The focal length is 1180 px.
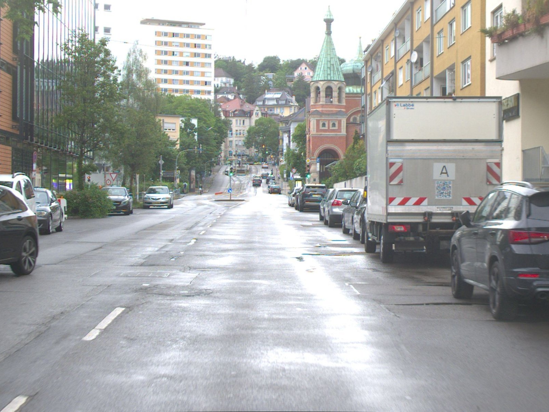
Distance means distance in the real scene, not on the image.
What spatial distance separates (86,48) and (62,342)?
1787 inches

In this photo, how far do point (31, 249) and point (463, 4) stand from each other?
49225 mm

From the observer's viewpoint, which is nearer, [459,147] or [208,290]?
[208,290]

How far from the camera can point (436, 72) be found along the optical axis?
75509 millimetres

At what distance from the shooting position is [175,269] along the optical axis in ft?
66.3

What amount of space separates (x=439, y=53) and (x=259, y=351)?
66548mm

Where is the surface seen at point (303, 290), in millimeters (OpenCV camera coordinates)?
(401, 1178, 16472)

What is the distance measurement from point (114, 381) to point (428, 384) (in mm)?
2427

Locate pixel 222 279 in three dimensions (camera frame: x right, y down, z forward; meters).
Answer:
(-0.81, 1.13, 18.33)

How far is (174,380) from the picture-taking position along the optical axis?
9089mm

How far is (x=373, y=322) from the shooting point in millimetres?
13144

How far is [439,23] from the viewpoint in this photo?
7287cm

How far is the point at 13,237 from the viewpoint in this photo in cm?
1799

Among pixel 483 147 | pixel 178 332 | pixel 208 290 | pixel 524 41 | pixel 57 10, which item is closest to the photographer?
pixel 178 332

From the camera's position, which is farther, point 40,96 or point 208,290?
point 40,96

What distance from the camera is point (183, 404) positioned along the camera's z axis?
27.0 feet

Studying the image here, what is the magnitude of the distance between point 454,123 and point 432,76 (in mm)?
54099

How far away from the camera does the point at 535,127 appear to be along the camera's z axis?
33.5 m

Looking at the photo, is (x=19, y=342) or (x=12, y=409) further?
(x=19, y=342)

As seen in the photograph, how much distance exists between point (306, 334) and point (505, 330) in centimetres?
218

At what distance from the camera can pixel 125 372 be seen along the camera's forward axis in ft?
31.4

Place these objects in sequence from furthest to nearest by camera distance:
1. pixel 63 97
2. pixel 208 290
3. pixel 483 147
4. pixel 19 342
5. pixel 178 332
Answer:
pixel 63 97, pixel 483 147, pixel 208 290, pixel 178 332, pixel 19 342

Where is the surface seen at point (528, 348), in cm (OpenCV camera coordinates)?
(241, 134, 1114)
